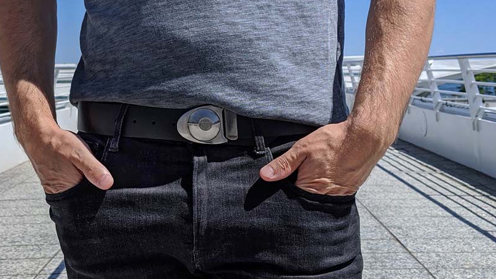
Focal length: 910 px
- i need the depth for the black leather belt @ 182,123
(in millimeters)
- 1166 mm.
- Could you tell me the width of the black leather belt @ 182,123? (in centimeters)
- Something like 4.1 cm.
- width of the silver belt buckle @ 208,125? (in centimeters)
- Around 4.9 cm, I'd say.
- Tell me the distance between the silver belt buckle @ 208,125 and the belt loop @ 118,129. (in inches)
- About 5.2 in, straight-line.
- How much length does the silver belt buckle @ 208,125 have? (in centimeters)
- Probably 7.6 cm.
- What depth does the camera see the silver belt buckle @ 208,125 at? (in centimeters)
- Roughly 115.2 cm from the viewpoint.
